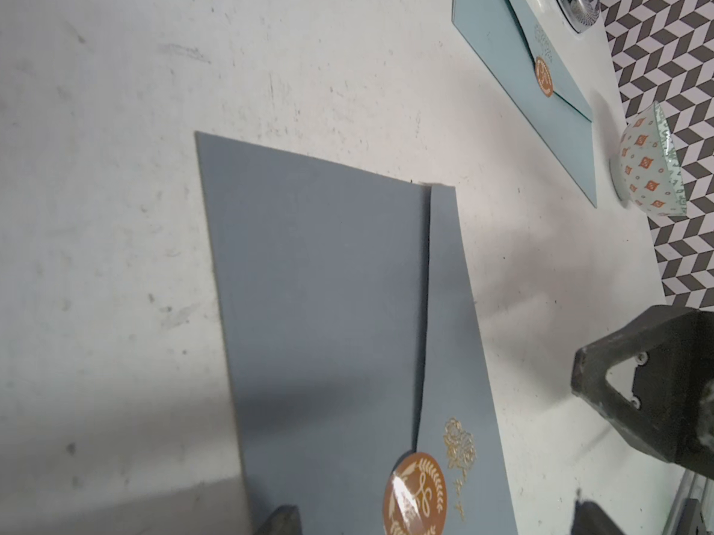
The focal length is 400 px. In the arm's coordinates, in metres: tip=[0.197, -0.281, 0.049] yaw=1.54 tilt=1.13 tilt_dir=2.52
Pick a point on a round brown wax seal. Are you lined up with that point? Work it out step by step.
Round brown wax seal: at (416, 486)
Spot straight below the gripper: (328, 502)
Offset right in the image: about 0.038 m
Offset up in the image: about 0.002 m
Image right, in the arm's axes = (cos(yaw), sin(yaw)) = (cos(1.54), sin(1.54)) = (0.031, 1.000)
Image up, in the arm's axes = (-sin(yaw), cos(yaw)) = (-1.000, 0.031)
Move = offset right * image right + offset up * image up = 0.038 * (0.031, 1.000) + 0.002 * (-1.000, 0.031) = (-0.001, 0.038) m
Target = tip + move = (0.197, -0.281) + (-0.001, 0.038) = (0.196, -0.243) m
Length of the move = sqrt((-0.001)^2 + 0.038^2) = 0.038 m
Lined up (within 0.02 m)? 0.038 >= 0.02, so no
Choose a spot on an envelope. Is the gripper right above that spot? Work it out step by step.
Envelope: at (492, 15)
Spot straight below the gripper: (328, 502)
Offset right in the image: about 0.101 m
Offset up in the image: about 0.280 m
Image right, in the arm's axes = (cos(yaw), sin(yaw)) = (cos(1.54), sin(1.54)) = (0.031, 1.000)
Image up, in the arm's axes = (-sin(yaw), cos(yaw)) = (-1.000, 0.031)
Move = offset right * image right + offset up * image up = 0.101 * (0.031, 1.000) + 0.280 * (-1.000, 0.031) = (-0.277, 0.110) m
Target = tip + move = (0.197, -0.281) + (-0.277, 0.110) = (-0.080, -0.171) m
Length of the move = sqrt((-0.277)^2 + 0.110^2) = 0.298 m
Lined up (within 0.02 m)? 0.298 >= 0.02, so no
